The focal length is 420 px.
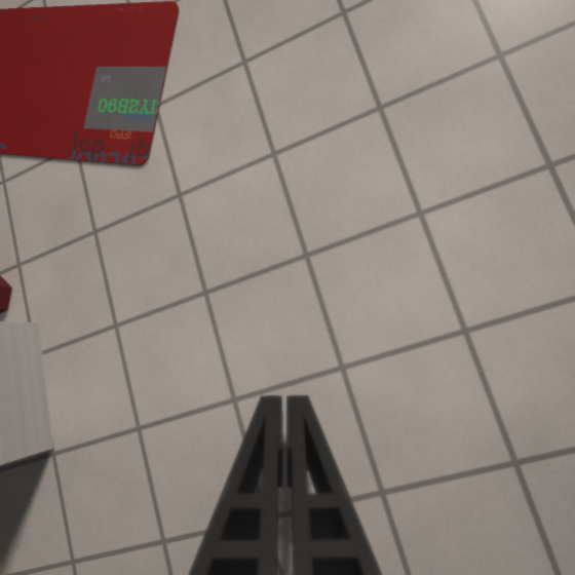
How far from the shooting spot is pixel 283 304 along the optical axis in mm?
115

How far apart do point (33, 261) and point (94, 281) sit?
0.085ft

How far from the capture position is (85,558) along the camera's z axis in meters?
0.123

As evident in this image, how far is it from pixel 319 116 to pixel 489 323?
0.070 m

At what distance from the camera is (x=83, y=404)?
0.129m

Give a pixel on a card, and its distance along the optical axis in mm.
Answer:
(84, 79), 141 mm

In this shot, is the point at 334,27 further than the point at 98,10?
No

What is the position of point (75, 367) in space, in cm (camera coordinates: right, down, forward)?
(-6.6, 2.5, 13.1)

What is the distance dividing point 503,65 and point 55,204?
13.8cm

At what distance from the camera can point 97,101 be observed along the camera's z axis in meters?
0.139

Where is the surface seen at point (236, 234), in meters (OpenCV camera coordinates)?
(-0.014, -0.015, 0.121)

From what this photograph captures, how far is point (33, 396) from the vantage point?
128 mm

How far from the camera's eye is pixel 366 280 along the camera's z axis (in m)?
0.110

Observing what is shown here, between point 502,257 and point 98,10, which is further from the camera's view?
point 98,10

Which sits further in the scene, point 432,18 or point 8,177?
point 8,177

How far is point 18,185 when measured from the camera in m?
0.145

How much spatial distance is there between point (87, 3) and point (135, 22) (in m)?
0.023

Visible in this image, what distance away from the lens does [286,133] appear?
0.120 metres
